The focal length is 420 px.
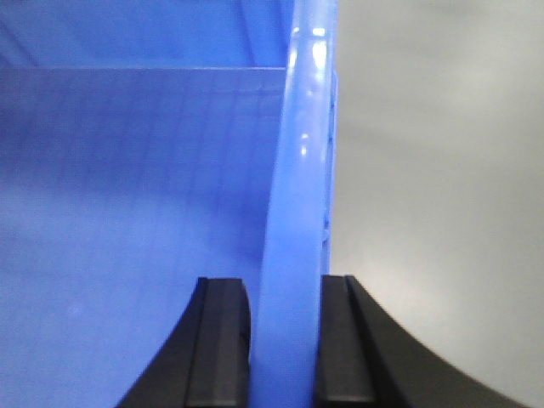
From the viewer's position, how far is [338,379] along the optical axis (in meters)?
0.082

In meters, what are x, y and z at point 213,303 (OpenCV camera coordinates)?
(-0.014, 0.027, 0.102)

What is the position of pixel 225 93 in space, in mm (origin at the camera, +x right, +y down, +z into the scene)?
(-37, -76, 330)

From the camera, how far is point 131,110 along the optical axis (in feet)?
1.099

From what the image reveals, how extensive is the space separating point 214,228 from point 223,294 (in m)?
0.185

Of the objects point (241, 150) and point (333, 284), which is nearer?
point (333, 284)

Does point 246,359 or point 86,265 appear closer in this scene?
point 246,359

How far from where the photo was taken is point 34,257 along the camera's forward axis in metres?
0.292

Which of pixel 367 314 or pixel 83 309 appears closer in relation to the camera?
pixel 367 314

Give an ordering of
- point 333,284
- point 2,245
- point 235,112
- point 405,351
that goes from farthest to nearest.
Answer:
1. point 235,112
2. point 2,245
3. point 333,284
4. point 405,351

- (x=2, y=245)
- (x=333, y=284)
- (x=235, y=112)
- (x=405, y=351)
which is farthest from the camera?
(x=235, y=112)

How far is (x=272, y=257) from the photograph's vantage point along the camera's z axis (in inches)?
4.62

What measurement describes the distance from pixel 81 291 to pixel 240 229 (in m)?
0.111

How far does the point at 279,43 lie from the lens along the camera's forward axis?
0.302 m

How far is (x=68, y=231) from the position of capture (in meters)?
0.298

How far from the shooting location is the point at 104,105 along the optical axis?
339mm

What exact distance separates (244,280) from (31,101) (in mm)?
235

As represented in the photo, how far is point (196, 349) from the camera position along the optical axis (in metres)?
0.086

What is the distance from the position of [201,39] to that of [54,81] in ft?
0.456

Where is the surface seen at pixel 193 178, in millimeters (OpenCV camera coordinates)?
(-58, -9, 306)

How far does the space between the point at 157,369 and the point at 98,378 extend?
209mm

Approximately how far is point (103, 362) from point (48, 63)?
0.244 meters

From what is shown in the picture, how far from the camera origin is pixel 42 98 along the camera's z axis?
1.140 feet
